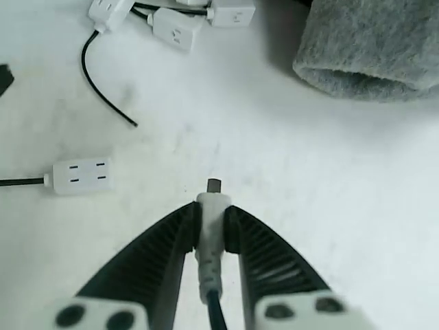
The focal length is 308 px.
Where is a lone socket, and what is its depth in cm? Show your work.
Position in the image: (82, 175)
Edge pixels: (79, 159), (82, 193)
Size in pixels = sqrt((82 - 79)^2 + (193 - 159)^2) = 34 px
True size: about 3.0 cm
Depth = focal length * true size / size in pixels = 308 * 3.0 / 34 = 27.2 cm
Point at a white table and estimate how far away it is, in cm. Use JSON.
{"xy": [329, 172], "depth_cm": 34.0}
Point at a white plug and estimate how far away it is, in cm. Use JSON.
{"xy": [211, 230], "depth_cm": 13.0}
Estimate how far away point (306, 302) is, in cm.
7.8
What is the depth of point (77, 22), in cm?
32.1
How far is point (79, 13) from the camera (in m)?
0.325
